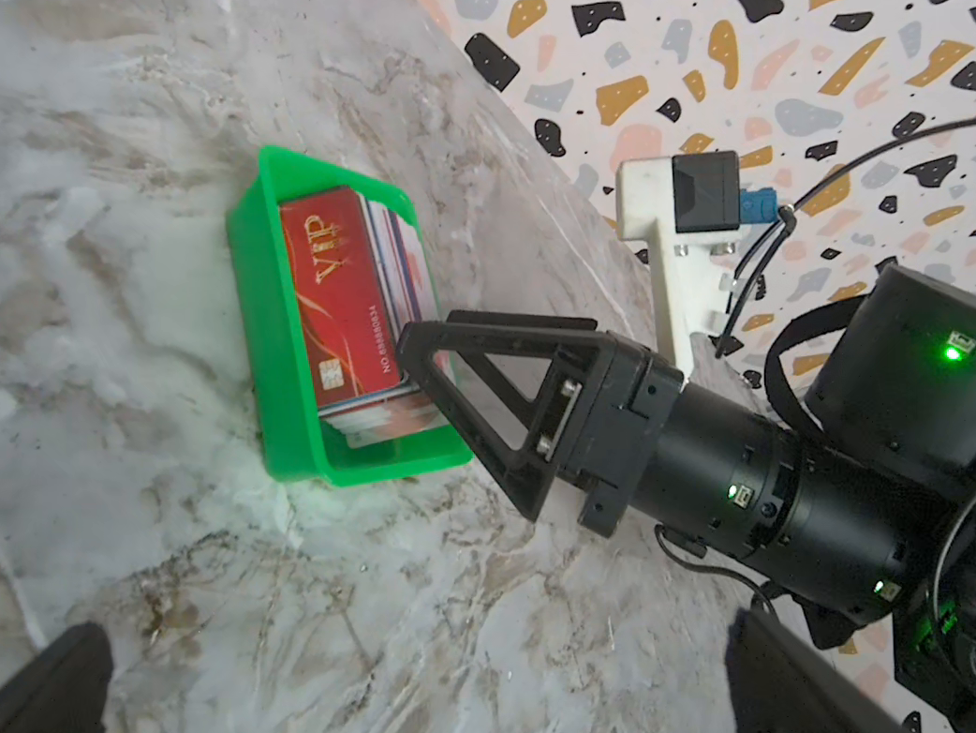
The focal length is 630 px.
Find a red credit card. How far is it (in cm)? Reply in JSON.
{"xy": [354, 366], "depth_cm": 25.2}
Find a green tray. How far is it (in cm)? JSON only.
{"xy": [304, 448], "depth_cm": 23.6}
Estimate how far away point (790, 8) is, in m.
0.53
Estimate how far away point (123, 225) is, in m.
0.24
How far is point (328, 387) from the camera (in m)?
0.25
